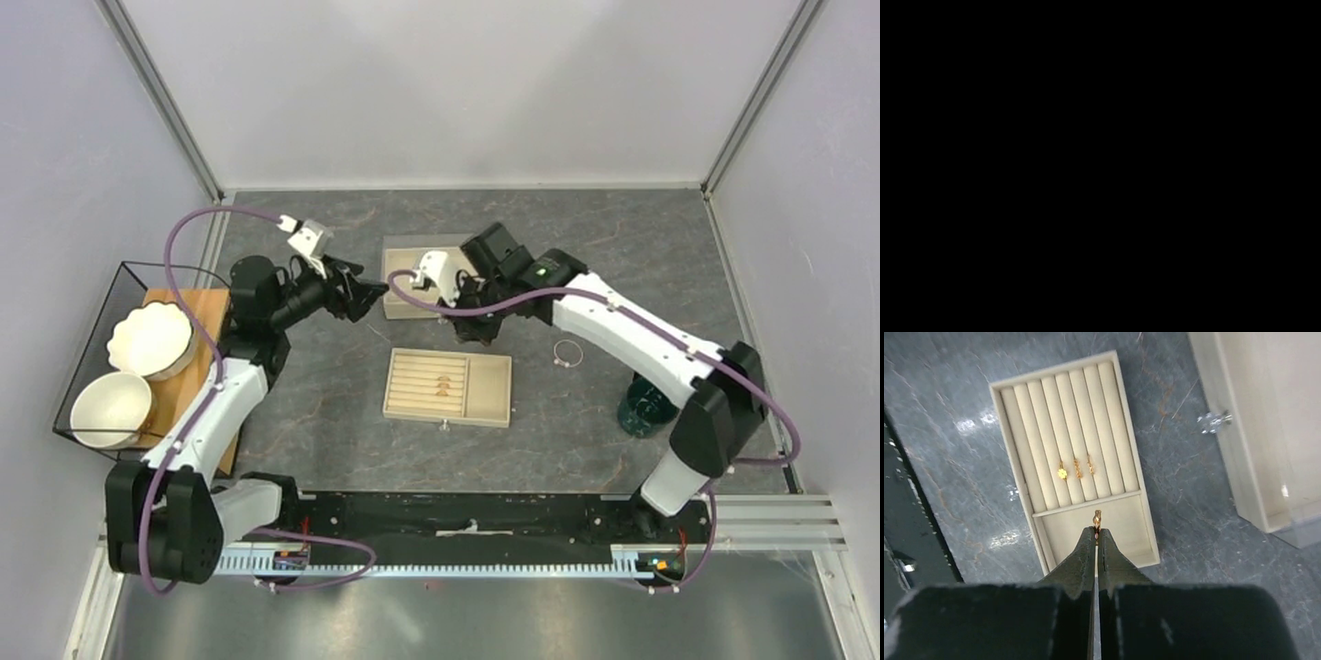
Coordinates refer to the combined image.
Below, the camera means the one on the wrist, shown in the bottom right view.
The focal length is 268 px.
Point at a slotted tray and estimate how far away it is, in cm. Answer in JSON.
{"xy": [1126, 530], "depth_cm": 31.8}
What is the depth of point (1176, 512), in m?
0.317
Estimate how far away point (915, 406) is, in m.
0.301
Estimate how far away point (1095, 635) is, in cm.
8.0
